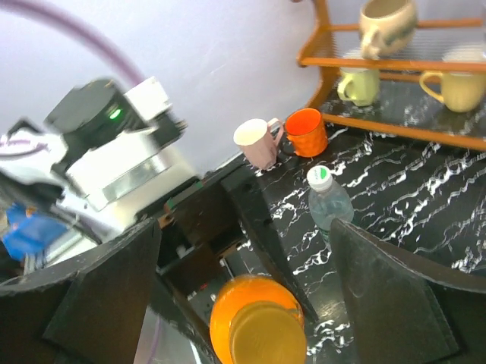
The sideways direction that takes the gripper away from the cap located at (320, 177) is left.
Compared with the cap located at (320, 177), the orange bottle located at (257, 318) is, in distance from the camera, closer.
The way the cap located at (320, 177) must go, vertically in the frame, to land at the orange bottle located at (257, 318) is down.
